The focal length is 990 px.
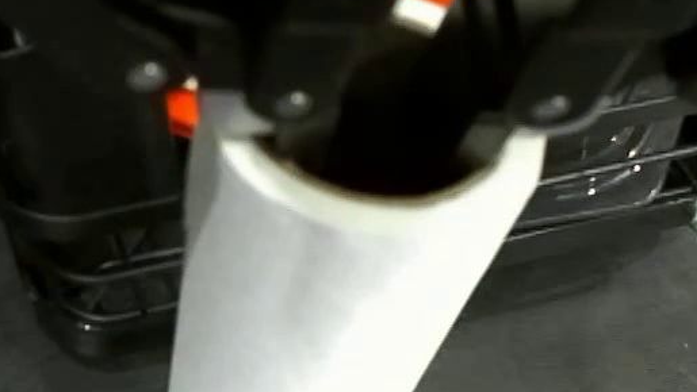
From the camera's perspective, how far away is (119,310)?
1.263 ft

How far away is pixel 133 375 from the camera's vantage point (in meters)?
0.412

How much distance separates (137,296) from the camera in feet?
1.263

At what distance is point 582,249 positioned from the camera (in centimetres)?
50.1

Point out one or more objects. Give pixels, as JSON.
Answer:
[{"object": "roll", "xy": [295, 377]}]
